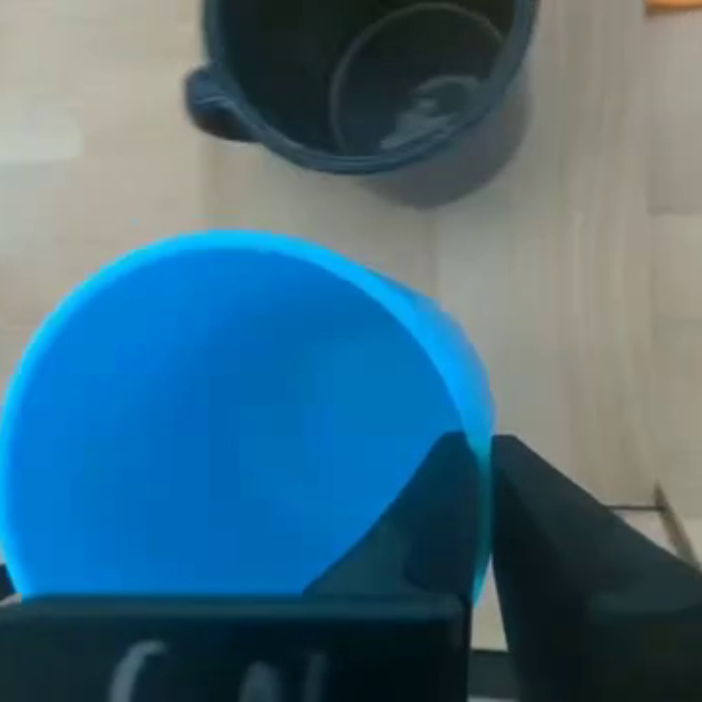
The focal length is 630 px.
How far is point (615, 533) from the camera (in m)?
0.069
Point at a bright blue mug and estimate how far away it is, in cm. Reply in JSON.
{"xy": [246, 381], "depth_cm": 15.2}
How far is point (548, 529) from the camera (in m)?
0.070
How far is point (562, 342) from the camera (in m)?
0.265
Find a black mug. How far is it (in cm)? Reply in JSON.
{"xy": [369, 86], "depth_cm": 28.5}
